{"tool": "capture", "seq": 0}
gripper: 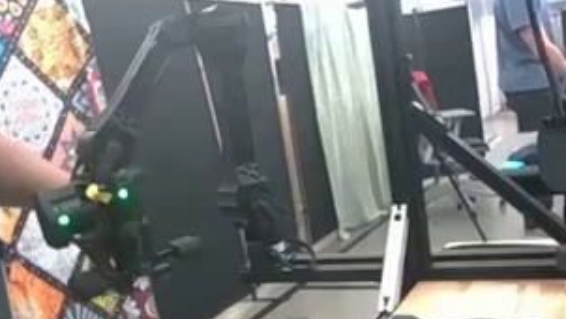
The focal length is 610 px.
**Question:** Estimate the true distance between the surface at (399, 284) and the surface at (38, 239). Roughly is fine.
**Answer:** Estimated: 1997 millimeters.

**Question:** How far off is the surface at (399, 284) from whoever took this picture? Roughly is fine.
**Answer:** I'd say 760 millimeters.

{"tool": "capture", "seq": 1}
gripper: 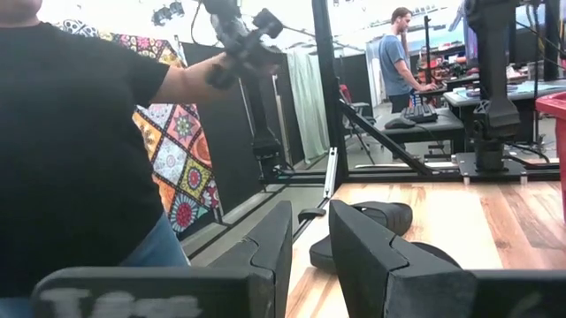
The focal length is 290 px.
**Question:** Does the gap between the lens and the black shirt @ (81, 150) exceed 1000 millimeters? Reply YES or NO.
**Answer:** NO.

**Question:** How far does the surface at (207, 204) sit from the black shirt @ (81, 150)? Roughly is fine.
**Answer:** Approximately 2455 millimeters.

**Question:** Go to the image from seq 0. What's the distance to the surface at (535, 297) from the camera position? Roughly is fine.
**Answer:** It's about 693 millimeters away.

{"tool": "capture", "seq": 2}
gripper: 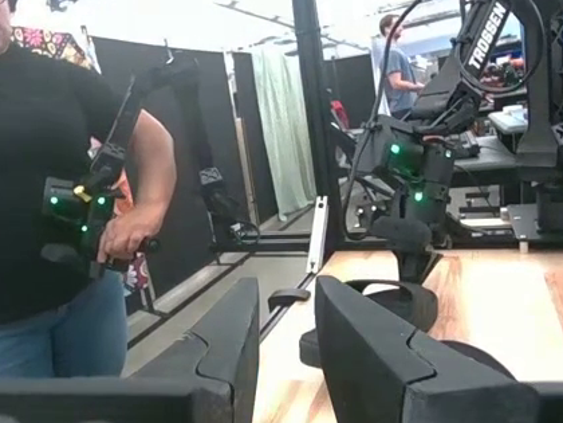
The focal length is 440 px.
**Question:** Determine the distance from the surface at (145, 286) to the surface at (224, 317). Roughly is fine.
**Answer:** It's about 3043 millimeters.

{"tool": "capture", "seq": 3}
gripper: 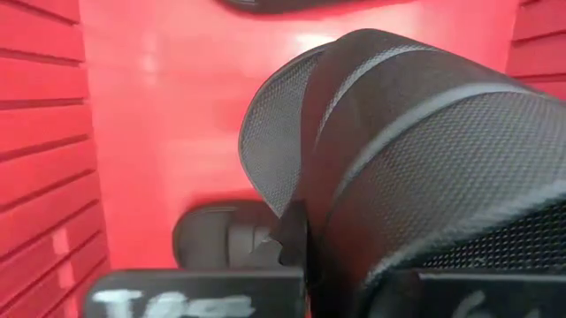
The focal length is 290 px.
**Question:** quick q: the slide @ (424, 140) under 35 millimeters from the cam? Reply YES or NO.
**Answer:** NO.

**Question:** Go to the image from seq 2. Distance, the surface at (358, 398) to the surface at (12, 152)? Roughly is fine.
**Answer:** The distance is about 754 millimeters.

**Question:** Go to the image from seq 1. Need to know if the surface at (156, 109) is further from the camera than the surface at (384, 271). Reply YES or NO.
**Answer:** YES.

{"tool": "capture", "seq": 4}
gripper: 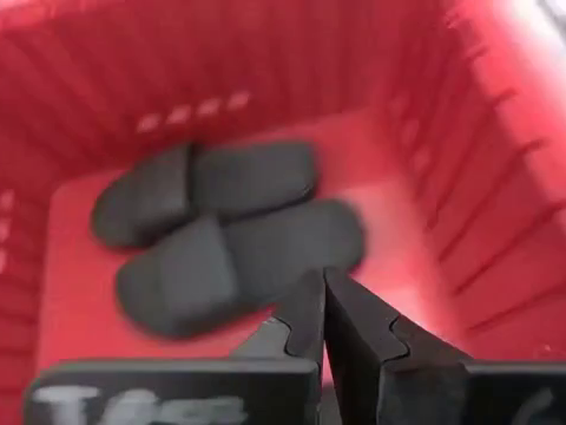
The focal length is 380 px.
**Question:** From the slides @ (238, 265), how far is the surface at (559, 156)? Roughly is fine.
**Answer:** Estimated: 244 millimeters.

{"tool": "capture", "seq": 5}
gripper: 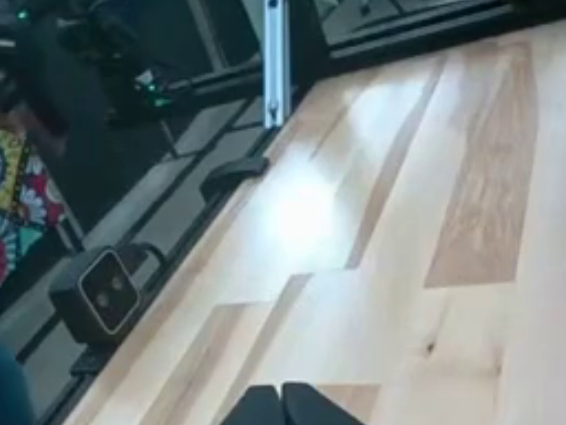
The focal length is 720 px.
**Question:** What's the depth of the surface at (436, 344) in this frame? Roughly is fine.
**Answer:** 352 millimeters, roughly.

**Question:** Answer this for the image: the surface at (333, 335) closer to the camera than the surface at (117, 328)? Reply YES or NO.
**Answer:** YES.

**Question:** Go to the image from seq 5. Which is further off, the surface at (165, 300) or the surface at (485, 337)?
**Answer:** The surface at (165, 300).

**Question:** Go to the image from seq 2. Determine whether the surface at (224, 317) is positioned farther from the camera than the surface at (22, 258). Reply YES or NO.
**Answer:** NO.

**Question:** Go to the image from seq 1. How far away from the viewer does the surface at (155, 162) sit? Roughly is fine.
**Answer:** The camera is 2345 millimeters from the surface at (155, 162).

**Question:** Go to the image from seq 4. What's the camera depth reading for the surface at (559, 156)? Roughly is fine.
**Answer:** The depth is 191 millimeters.

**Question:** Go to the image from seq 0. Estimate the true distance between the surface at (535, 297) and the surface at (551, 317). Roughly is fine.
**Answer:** About 68 millimeters.

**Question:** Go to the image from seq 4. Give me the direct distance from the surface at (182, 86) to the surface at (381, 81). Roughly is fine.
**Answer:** That's roughly 198 millimeters.

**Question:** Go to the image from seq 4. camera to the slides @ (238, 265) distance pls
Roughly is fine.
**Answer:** I'd say 338 millimeters.

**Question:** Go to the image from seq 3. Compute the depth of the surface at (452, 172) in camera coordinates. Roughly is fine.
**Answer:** Depth: 64 millimeters.

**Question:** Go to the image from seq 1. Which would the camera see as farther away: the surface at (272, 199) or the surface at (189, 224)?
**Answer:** That's the surface at (272, 199).

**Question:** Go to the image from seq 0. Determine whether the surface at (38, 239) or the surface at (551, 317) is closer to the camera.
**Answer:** The surface at (551, 317) is nearer the lens.

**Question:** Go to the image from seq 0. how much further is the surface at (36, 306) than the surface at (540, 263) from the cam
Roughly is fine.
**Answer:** By about 1598 millimeters.

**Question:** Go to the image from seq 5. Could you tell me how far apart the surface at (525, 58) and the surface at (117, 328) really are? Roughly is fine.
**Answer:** Roughly 420 millimeters.

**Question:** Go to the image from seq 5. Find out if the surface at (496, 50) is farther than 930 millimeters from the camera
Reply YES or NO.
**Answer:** NO.

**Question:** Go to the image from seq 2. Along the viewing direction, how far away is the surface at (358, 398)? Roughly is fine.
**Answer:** I'd say 77 millimeters.

